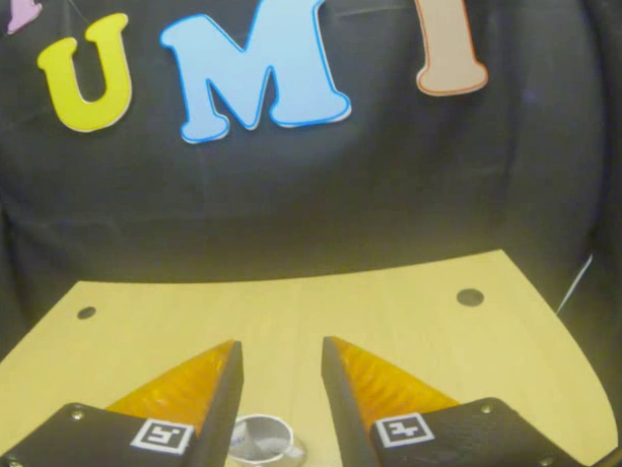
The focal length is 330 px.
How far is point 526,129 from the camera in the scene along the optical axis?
21.41 inches

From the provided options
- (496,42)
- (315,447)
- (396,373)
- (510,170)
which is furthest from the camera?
(510,170)

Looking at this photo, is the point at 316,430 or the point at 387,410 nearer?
the point at 387,410

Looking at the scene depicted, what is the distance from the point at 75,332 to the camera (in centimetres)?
58.8

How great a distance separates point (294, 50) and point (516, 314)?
68.9 cm

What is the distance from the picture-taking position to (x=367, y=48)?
1.662 ft

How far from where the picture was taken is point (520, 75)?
50.1 cm

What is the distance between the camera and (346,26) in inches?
19.15

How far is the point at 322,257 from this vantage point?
2.399ft

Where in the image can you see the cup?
(265, 445)

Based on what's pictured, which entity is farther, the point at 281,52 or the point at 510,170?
the point at 510,170

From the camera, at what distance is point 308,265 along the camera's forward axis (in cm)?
74.4

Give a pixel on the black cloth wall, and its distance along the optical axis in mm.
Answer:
[257,195], 664 mm

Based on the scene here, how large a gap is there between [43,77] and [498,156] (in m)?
1.127

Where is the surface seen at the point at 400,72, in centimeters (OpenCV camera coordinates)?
(17.7, -33.6, 52.8)

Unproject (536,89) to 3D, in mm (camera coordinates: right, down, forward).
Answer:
(488, -319, 500)

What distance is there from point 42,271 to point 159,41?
3.107 feet

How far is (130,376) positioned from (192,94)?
62.7 centimetres

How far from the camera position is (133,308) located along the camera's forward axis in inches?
26.94
